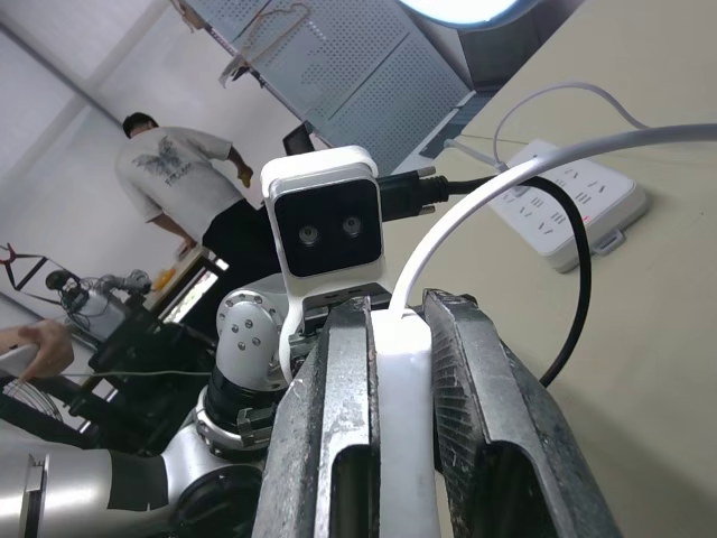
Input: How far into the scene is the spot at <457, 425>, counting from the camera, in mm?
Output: 69 millimeters
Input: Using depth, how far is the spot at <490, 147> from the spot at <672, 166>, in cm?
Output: 29.1 centimeters
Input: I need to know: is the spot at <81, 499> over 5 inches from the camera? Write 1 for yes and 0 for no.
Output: 1
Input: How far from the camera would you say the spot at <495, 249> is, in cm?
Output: 43.8 centimeters
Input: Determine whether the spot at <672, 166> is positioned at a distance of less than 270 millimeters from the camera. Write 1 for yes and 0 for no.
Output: 0
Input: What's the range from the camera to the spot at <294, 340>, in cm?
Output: 18.4 centimeters
